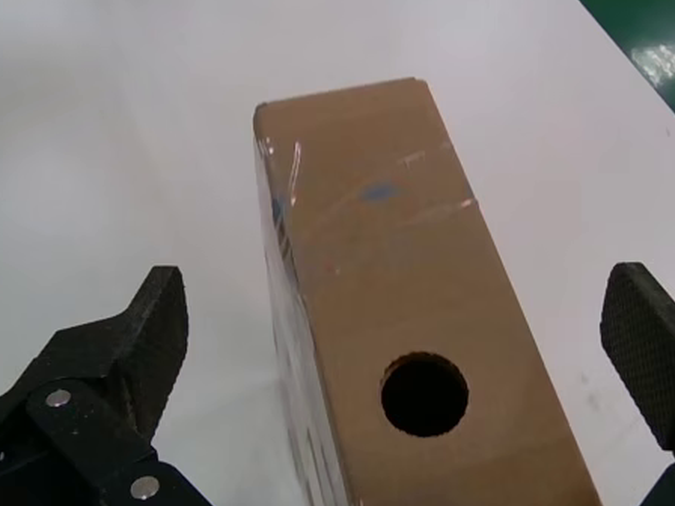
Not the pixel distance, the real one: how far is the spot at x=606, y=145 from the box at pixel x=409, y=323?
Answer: 37.6 centimetres.
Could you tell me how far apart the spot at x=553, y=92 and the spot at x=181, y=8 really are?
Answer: 29.7 centimetres.
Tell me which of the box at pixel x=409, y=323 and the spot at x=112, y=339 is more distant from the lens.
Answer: The box at pixel x=409, y=323.
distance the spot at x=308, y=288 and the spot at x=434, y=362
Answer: 3.5 centimetres.
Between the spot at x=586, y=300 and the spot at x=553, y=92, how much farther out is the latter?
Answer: 7.7 centimetres.
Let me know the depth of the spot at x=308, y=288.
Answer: 16.2 centimetres.
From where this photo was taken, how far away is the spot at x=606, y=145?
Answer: 47.4 centimetres.
